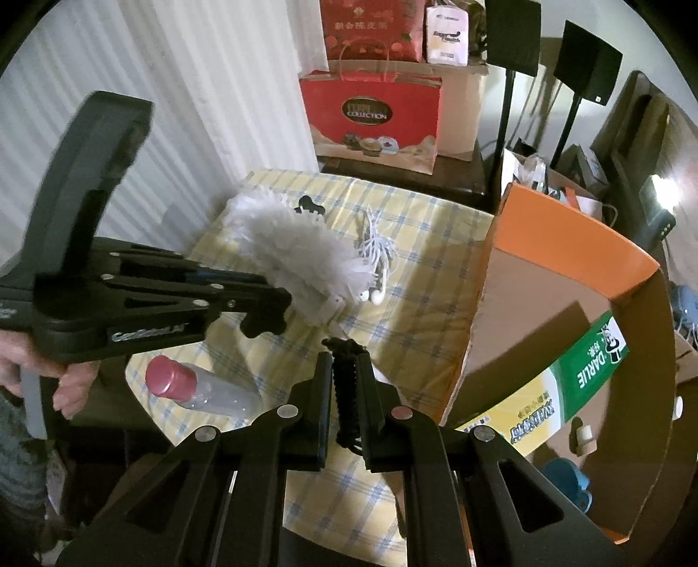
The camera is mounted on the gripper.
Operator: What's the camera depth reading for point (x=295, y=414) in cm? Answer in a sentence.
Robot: Point (x=295, y=414) is at a depth of 8cm.
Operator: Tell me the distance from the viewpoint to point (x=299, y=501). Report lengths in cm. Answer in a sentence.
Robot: The estimated depth of point (x=299, y=501) from the camera is 19cm.
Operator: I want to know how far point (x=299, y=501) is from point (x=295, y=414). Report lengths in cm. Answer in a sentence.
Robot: Measured in 3D, the distance from point (x=299, y=501) to point (x=295, y=414) is 19cm.
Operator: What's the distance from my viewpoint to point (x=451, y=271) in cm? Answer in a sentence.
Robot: From the lens, point (x=451, y=271) is about 27cm away.
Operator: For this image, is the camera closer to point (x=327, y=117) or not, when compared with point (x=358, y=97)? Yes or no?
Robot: no
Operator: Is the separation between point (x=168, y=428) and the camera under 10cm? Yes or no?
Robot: no
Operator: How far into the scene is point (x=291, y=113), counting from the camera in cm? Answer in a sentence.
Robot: Point (x=291, y=113) lies at roughly 42cm from the camera.
